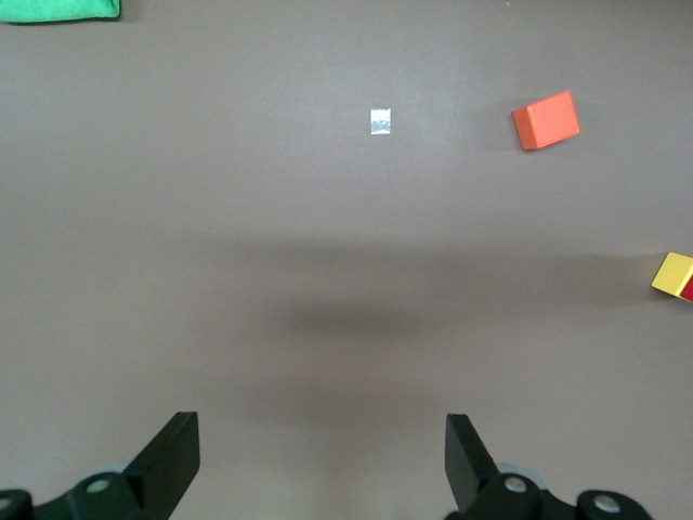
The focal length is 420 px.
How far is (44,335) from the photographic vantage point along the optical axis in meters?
0.607

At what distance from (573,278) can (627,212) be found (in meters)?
0.106

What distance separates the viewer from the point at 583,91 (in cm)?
50.3

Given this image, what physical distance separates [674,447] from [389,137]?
60.8 cm

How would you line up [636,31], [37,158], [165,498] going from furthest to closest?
[37,158] → [636,31] → [165,498]

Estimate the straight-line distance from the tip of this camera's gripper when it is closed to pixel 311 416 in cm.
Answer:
48.6

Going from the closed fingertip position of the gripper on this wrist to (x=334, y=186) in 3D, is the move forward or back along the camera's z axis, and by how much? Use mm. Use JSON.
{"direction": "forward", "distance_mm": 377}

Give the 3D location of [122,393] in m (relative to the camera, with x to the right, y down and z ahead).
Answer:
(-0.340, 0.193, 0.624)

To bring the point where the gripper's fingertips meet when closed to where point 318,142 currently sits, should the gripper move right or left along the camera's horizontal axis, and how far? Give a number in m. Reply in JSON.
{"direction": "left", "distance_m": 0.029}

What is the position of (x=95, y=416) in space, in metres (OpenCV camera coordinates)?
(-0.388, 0.232, 0.635)

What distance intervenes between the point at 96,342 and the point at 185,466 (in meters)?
0.565

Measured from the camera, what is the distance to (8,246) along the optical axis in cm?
57.8

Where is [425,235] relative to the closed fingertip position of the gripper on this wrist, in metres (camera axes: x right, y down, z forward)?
(0.109, -0.100, 0.387)

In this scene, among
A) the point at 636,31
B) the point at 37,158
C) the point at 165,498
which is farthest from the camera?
the point at 37,158

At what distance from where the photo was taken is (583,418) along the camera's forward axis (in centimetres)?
60.3

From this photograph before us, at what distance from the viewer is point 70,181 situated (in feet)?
1.815

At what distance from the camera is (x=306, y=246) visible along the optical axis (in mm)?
561

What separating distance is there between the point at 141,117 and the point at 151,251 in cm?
17.5

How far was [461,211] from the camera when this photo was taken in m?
0.542

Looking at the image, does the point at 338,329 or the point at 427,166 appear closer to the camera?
the point at 427,166

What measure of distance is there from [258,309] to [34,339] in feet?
1.115

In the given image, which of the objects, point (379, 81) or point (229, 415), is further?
point (229, 415)

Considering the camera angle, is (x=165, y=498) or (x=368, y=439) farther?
(x=368, y=439)

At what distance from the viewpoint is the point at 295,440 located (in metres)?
0.631

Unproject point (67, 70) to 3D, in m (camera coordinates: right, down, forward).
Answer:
(-0.353, -0.243, 0.521)

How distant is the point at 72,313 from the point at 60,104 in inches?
11.19

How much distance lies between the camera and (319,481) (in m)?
0.647
